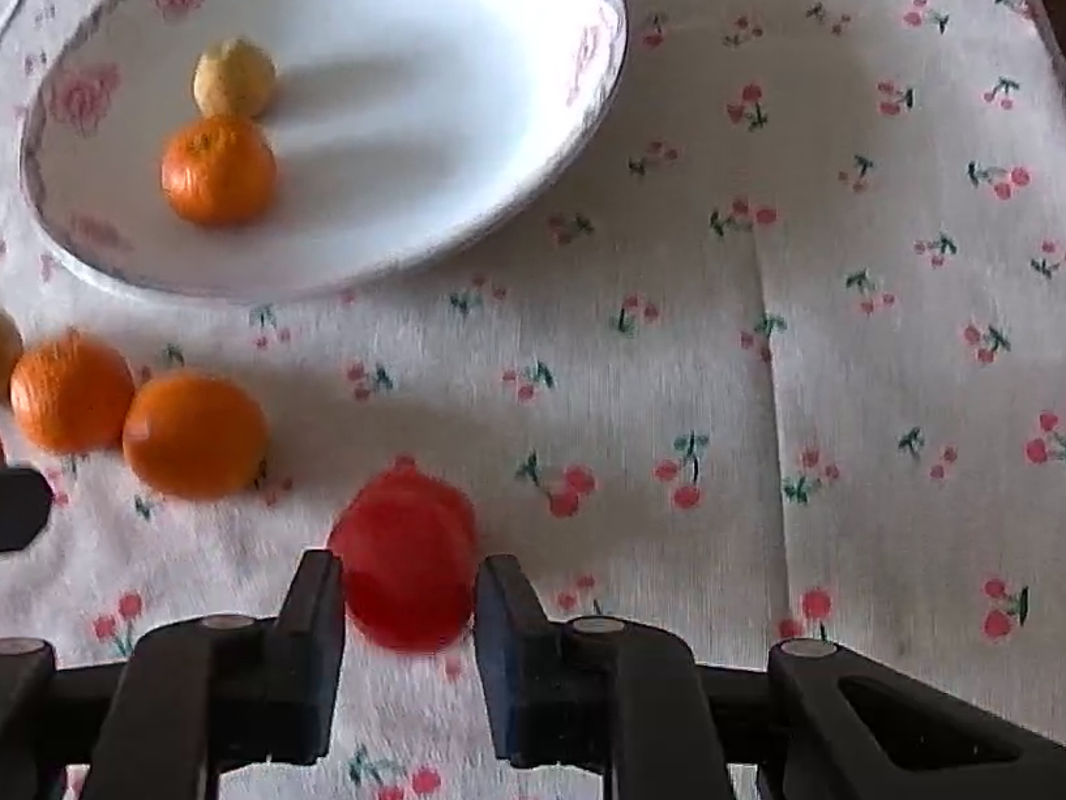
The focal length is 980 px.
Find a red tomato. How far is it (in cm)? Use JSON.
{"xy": [403, 572], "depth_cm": 13.8}
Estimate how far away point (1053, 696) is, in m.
0.16
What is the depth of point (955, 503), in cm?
19.2
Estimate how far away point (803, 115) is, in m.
0.26
